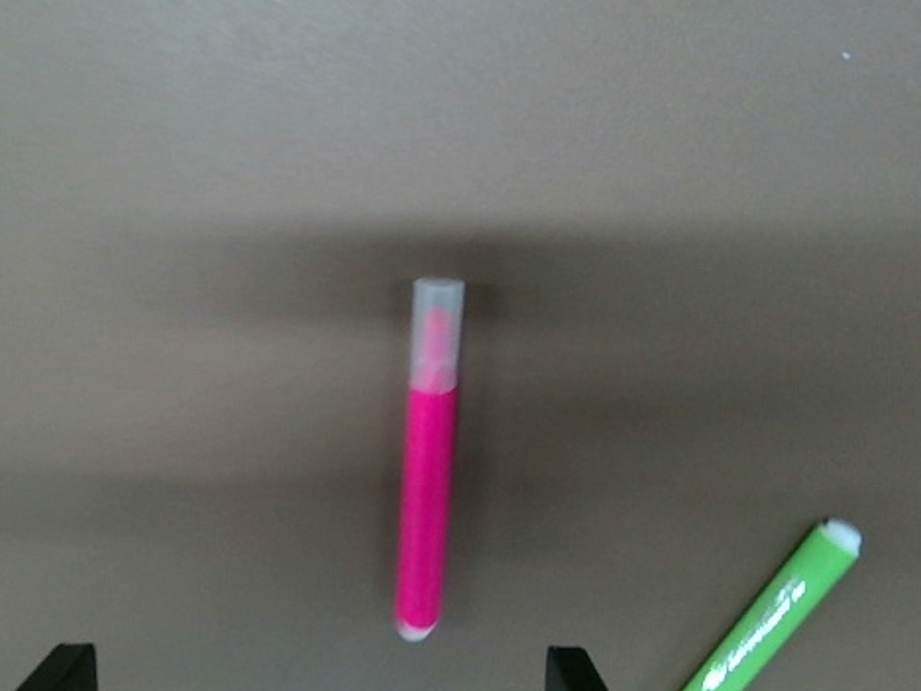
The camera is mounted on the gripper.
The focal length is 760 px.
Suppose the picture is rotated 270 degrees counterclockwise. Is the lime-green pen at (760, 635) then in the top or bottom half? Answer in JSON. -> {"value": "bottom"}
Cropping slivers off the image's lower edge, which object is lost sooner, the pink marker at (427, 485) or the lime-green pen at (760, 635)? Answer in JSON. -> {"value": "the lime-green pen"}
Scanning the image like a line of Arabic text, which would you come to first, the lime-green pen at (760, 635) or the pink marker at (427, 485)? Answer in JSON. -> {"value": "the lime-green pen"}
